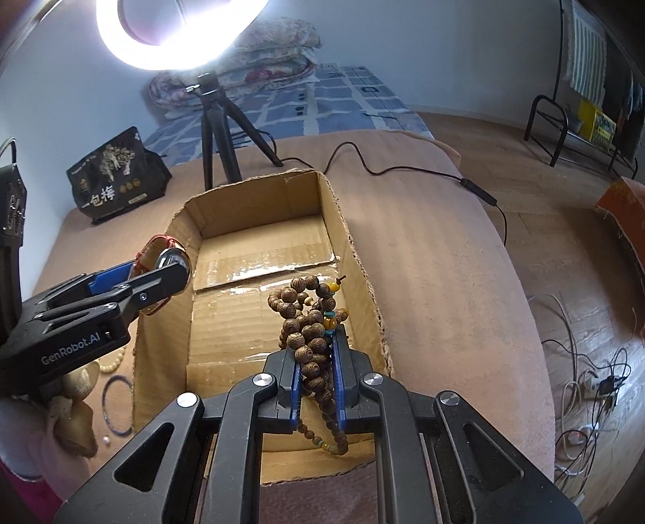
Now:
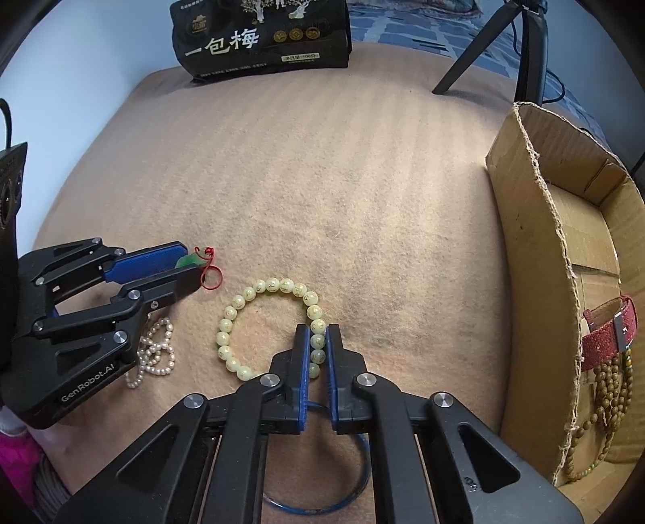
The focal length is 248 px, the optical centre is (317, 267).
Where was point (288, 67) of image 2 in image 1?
[135, 206]
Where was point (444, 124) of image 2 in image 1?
hidden
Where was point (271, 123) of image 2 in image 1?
[120, 254]
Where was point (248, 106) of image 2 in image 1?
[114, 243]
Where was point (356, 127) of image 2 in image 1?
hidden
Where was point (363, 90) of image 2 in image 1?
[162, 216]
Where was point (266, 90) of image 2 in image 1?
[122, 229]
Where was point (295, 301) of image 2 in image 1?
hidden
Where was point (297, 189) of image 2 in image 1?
hidden
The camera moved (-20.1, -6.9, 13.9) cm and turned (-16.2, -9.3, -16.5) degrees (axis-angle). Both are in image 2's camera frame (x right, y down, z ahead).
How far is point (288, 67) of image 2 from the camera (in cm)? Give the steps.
Same point in image 1: (135, 206)
Lens distortion: too large to triangulate
Depth ~ 23.6 cm
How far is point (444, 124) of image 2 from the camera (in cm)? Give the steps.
Same point in image 1: hidden, so can't triangulate
Depth ~ 17.1 cm
